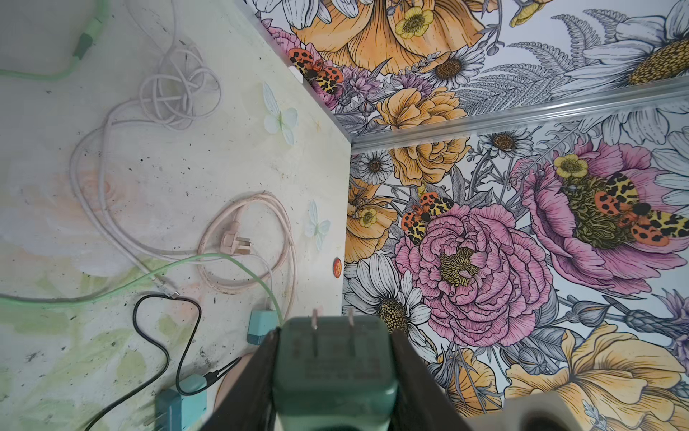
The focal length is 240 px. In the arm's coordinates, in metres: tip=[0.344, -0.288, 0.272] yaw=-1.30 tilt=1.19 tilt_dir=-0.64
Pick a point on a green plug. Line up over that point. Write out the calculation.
Green plug: at (333, 378)
Where the gripper would land: (333, 347)
Gap right in the picture ≈ -0.014 m
Gap up in the picture ≈ -0.003 m
Picture right, in the arm's axes = (cos(yaw), sin(yaw)) = (cos(-1.30), sin(-1.30)) = (0.267, -0.964)
Picture up, in the arm's axes = (-sin(yaw), cos(yaw)) = (0.964, 0.267)
Move = gap right · picture right + gap up · picture up = -0.014 · (0.267, -0.964) + (-0.003) · (0.964, 0.267) = (-0.007, 0.013) m
Goal = tip + move = (0.344, -0.288) + (-0.007, 0.013) = (0.337, -0.275) m
Length of the move = √((-0.007)² + 0.013²) = 0.015 m
Lined up before the move (within 0.02 m)? 0.015 < 0.02, so yes
